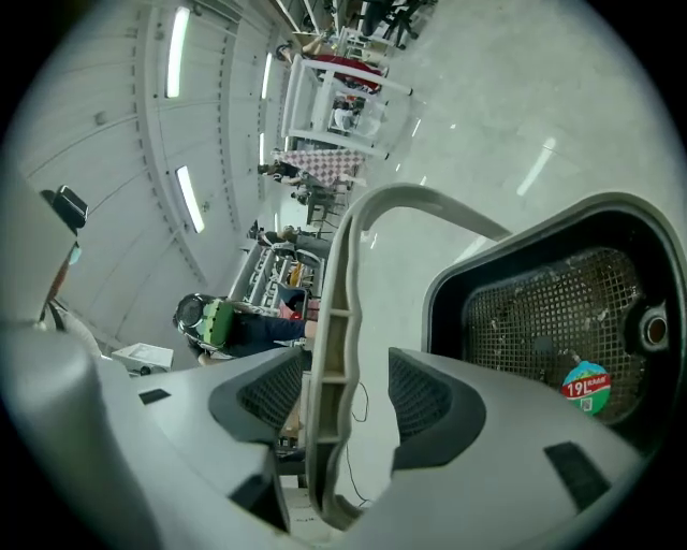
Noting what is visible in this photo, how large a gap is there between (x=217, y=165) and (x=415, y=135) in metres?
4.35

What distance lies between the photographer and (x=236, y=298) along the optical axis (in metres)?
2.92

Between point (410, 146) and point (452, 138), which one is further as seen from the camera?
point (410, 146)

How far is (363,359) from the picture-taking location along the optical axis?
1000mm

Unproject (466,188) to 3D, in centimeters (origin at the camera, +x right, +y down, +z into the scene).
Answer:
(37.3, -26.4, 39.2)

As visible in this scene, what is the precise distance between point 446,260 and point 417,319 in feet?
0.81

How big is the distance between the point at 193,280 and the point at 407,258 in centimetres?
425.4

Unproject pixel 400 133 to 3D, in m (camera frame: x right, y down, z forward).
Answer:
(0.391, -0.980, 0.882)

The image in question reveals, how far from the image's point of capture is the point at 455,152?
1.396 feet

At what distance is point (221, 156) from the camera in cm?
276.6

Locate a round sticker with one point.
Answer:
(586, 390)

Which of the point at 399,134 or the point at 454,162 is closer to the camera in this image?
the point at 454,162

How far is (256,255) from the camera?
148.49 inches

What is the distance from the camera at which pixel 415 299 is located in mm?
605

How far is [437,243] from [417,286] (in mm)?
185

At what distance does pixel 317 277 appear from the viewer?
12.344 ft

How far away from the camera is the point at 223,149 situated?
2.67 meters
